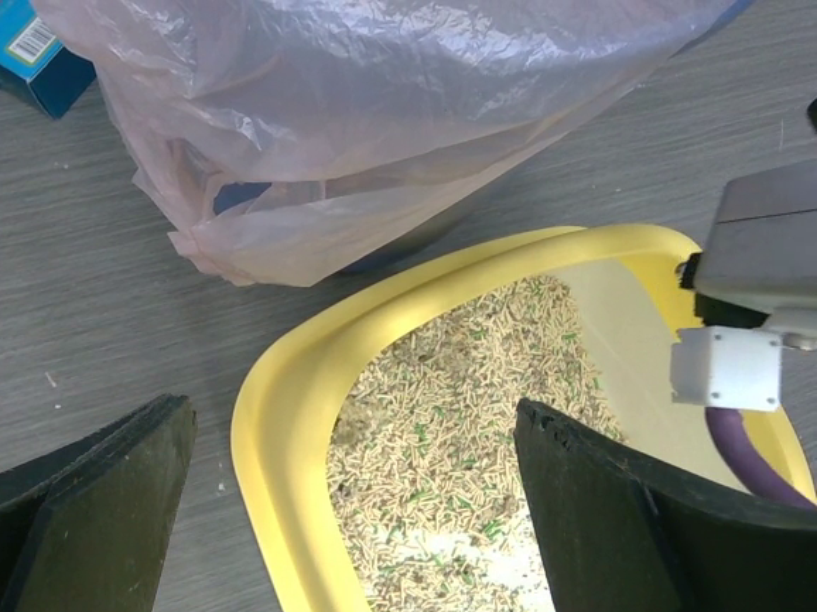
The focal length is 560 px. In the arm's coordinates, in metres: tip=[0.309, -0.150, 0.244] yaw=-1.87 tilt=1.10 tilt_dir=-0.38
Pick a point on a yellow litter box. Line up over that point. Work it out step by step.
Yellow litter box: pixel (616, 269)
Spot straight below the gripper: (324, 427)
Offset right in the picture ~ 0.189 m
Offset up in the picture ~ 0.103 m
Picture right, in the arm's axes = (cos(yaw), sin(yaw)) = (cos(-1.87), sin(-1.87)) = (-0.295, -0.956)
Picture up, in the arm's axes = (-sin(yaw), cos(yaw)) = (0.956, -0.295)
Move = offset right * picture right + offset up * picture up = 0.189 * (-0.295, -0.956) + 0.103 * (0.956, -0.295) = (0.043, -0.211) m
New position = tip + move = (0.309, -0.150) + (0.043, -0.211) = (0.352, -0.361) m
Distance to move = sqrt(0.043**2 + (-0.211)**2) = 0.215 m
Already lined up (within 0.02 m)? 0.215 >= 0.02, so no
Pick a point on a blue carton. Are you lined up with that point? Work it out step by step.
Blue carton: pixel (14, 48)
Spot straight below the gripper: (324, 427)
Offset right in the picture ~ -0.186 m
Offset up in the picture ~ 0.238 m
Picture right, in the arm's axes = (cos(yaw), sin(yaw)) = (cos(-1.87), sin(-1.87)) = (-0.295, -0.956)
Picture up, in the arm's axes = (-sin(yaw), cos(yaw)) = (0.956, -0.295)
Move = offset right * picture right + offset up * picture up = -0.186 * (-0.295, -0.956) + 0.238 * (0.956, -0.295) = (0.282, 0.108) m
New position = tip + move = (0.309, -0.150) + (0.282, 0.108) = (0.591, -0.042) m
Distance to move = sqrt(0.282**2 + 0.108**2) = 0.302 m
Lined up (within 0.02 m)? 0.302 >= 0.02, so no
